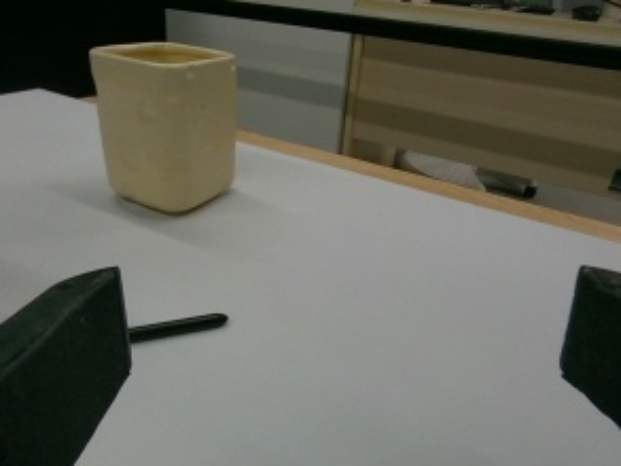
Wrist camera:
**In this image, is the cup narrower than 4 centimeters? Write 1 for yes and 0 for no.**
0

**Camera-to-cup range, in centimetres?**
29.2 centimeters

